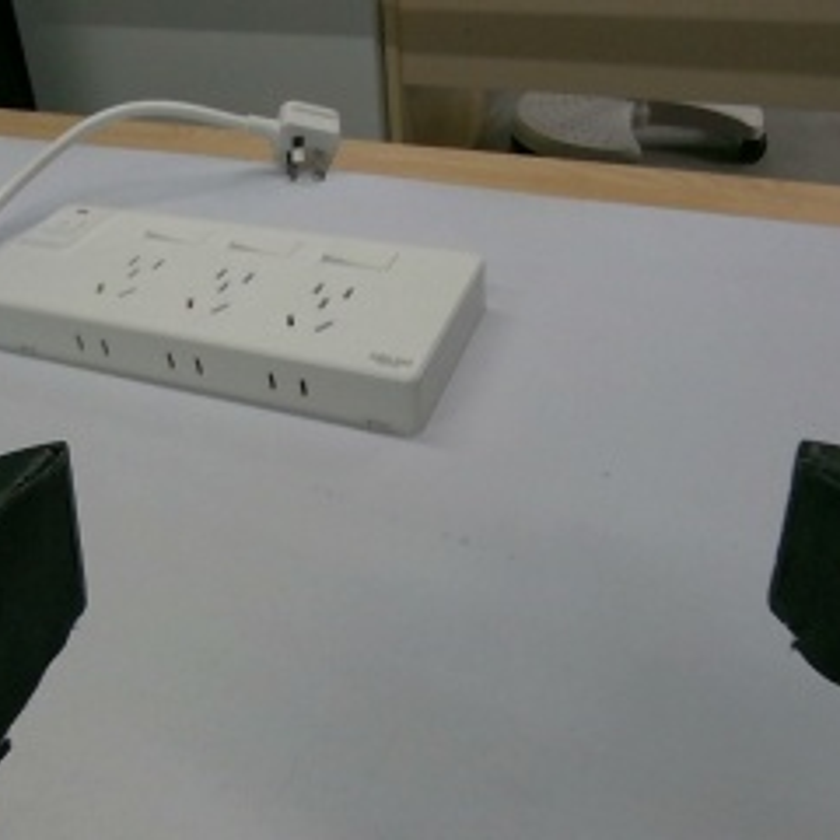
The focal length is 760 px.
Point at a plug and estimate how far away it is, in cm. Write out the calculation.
Position in the image: (306, 148)
Opposite edges: (304, 171), (312, 105)
Size in pixels = √((312 - 304)² + (171 - 105)²) = 66 px
Real size ≈ 3.6 cm
Depth = focal length × real size / size in pixels = 760 × 3.6 / 66 = 41.5 cm
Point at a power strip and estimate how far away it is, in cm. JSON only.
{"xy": [313, 323], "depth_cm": 27.8}
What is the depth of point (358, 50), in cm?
147.4
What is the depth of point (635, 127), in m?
1.97
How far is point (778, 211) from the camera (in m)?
0.41
